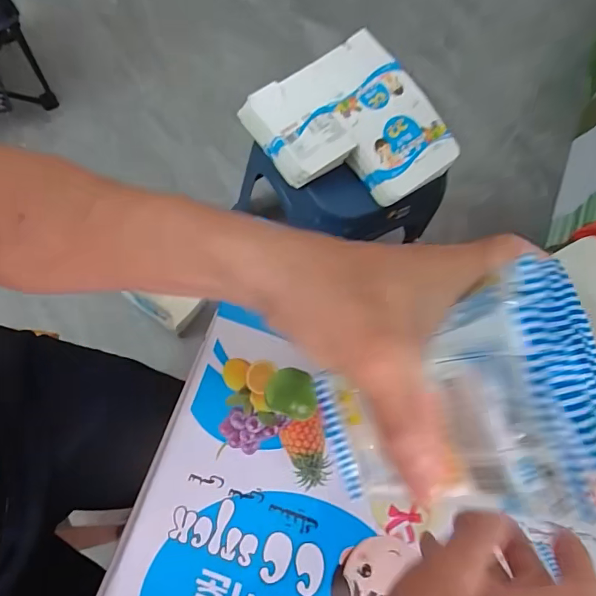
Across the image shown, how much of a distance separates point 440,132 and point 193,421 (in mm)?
618

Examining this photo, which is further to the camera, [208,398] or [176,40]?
[176,40]

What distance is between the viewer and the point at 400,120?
2.475 ft

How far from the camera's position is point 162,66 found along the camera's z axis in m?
1.415

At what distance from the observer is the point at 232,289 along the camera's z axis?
0.220 metres

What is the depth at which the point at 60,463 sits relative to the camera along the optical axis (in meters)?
0.421

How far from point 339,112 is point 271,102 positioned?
11.0cm

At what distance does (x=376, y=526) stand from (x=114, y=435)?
0.273 metres

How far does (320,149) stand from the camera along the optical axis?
0.708 meters

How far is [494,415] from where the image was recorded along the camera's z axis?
177mm

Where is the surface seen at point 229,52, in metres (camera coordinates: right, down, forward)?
(-0.226, -0.764, 1.443)

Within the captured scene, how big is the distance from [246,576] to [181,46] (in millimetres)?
1482

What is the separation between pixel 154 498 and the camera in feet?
1.180

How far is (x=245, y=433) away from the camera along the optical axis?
392 millimetres

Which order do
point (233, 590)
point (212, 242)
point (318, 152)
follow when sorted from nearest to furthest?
point (212, 242) < point (233, 590) < point (318, 152)

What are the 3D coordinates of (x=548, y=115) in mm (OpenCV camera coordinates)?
(713, -520, 1441)

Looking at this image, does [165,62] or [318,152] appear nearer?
[318,152]

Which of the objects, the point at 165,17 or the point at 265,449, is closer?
the point at 265,449

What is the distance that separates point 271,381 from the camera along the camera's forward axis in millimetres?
410

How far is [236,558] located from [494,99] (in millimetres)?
1324

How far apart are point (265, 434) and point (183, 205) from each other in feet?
0.787

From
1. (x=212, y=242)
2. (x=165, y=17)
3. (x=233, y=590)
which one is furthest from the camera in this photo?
(x=165, y=17)

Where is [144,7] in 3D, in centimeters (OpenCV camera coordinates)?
(-48.0, -88.9, 139.0)
